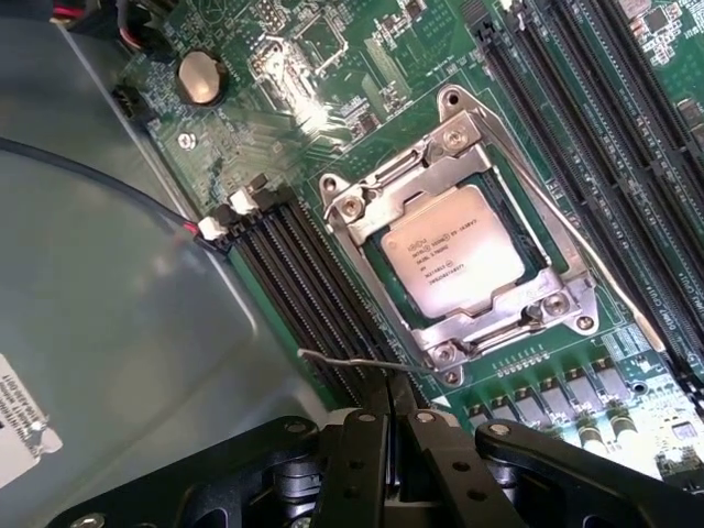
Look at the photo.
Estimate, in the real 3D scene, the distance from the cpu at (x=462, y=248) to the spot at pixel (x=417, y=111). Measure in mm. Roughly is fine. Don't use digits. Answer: fifty-three millimetres
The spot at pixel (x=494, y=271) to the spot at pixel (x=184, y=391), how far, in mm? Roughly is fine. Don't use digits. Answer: one hundred twenty millimetres
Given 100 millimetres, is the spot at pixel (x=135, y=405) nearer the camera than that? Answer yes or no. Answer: no
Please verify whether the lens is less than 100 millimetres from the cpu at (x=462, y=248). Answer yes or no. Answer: no
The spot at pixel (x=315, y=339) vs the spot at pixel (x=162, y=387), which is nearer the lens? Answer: the spot at pixel (x=162, y=387)
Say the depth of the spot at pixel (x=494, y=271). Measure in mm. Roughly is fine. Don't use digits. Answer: one hundred fifty-seven millimetres
